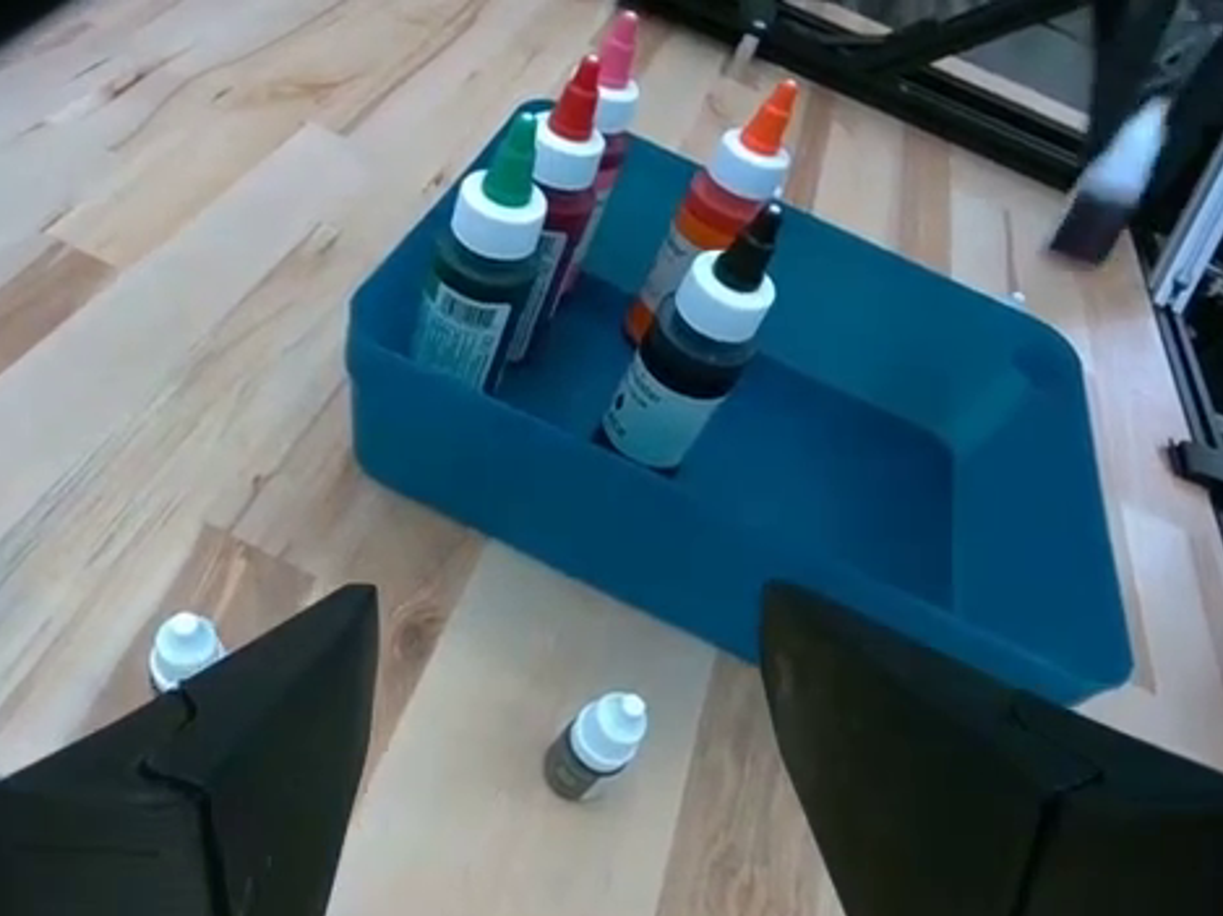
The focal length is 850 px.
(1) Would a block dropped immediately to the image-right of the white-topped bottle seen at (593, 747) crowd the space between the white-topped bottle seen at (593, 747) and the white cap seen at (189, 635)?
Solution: No.
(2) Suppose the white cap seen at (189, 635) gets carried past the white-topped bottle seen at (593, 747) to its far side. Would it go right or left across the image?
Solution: Right.
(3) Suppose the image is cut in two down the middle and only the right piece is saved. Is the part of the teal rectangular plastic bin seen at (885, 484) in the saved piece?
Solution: Yes.
